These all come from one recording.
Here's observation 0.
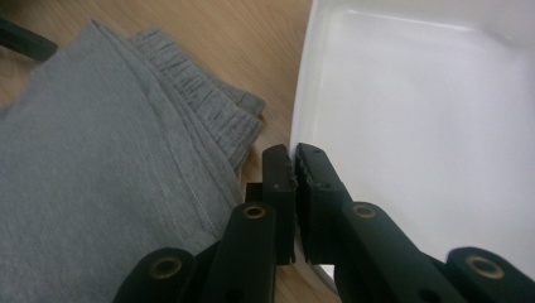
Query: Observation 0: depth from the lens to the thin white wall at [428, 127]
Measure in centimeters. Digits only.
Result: 21.4
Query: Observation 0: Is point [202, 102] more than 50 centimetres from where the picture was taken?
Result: No.
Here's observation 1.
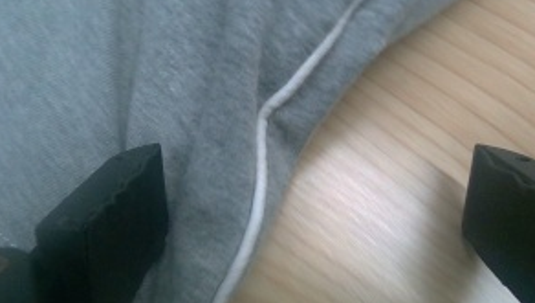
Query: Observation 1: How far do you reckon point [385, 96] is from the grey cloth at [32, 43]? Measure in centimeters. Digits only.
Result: 10.0
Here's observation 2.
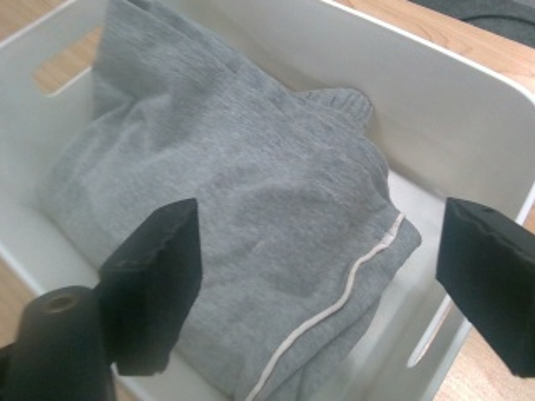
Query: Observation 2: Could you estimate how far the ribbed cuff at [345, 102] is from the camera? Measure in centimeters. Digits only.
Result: 22.8
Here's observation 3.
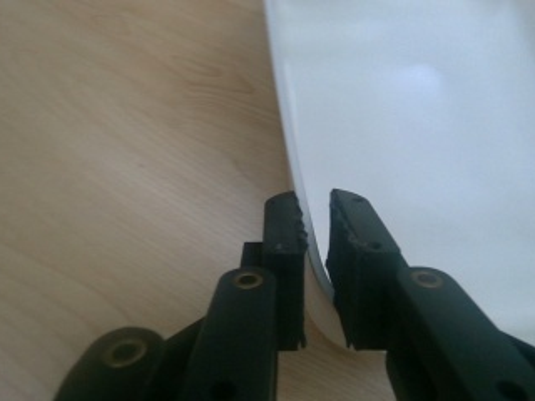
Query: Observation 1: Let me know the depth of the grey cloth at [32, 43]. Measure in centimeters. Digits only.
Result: 11.0
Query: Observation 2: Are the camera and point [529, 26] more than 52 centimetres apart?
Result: Yes.
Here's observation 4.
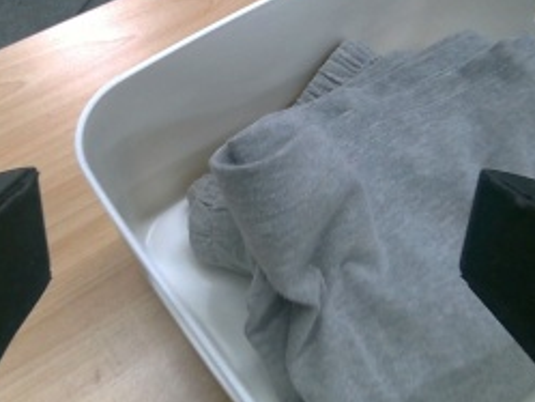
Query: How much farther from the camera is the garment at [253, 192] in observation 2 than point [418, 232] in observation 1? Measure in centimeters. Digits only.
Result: 9.8
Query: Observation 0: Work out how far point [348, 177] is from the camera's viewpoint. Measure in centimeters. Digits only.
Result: 19.7
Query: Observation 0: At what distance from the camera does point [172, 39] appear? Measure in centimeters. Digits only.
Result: 25.0
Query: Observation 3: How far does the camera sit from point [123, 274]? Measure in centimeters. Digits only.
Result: 18.8
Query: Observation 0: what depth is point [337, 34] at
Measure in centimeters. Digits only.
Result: 24.5
